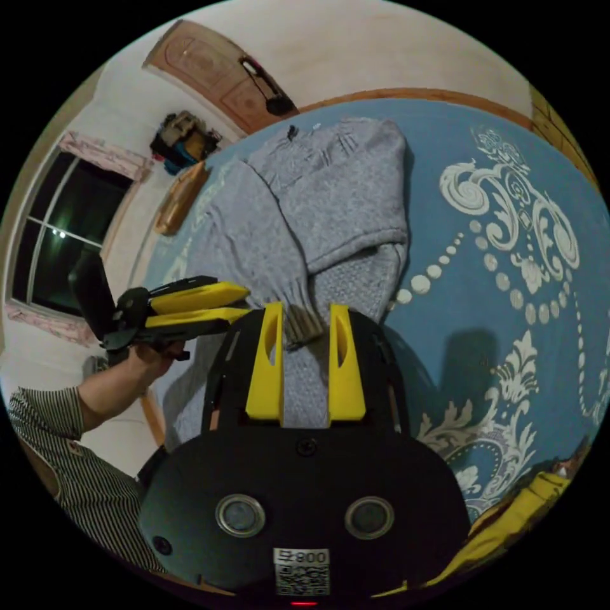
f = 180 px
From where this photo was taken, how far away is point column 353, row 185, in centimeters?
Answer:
Approximately 23.7 cm.
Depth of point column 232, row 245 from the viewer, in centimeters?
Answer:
Estimated at 38.6 cm.
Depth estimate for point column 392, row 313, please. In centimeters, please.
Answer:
Point column 392, row 313 sits about 21.0 cm away.
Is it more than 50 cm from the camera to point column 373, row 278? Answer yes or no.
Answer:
no
